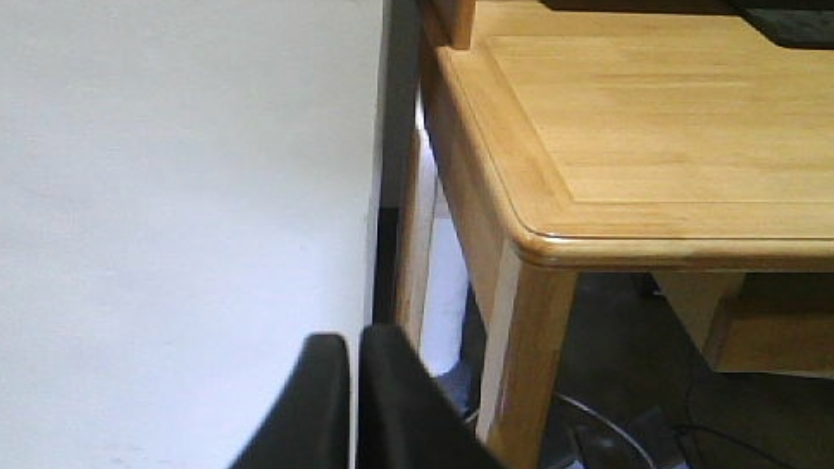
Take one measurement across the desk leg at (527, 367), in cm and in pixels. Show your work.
Actual size ≈ 5.2 cm
Edges: (484, 358), (555, 373)
Size in the image = √((555 - 484)² + (373 - 358)²) = 73 px
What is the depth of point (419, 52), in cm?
87.1
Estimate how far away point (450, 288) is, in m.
1.23
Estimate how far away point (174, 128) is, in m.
0.77
